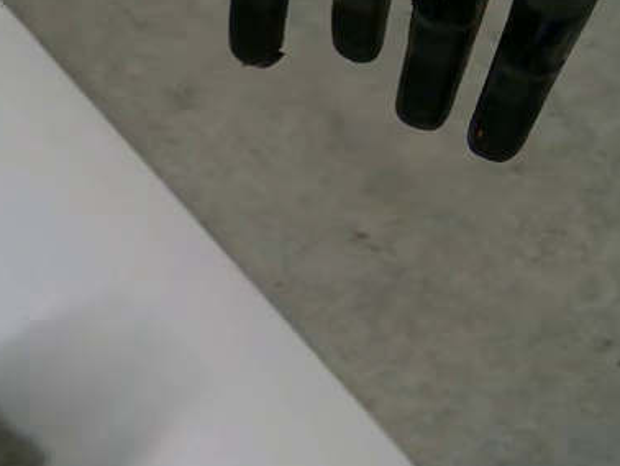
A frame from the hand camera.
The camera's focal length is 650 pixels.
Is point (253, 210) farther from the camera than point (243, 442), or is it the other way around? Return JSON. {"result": "point (253, 210)"}
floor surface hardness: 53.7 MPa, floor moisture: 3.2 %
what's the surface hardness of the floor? 53.7 MPa
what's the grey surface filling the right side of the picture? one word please floor
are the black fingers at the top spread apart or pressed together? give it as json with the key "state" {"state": "spread apart"}
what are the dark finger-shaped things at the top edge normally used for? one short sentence they're used for gripping and holding objects.
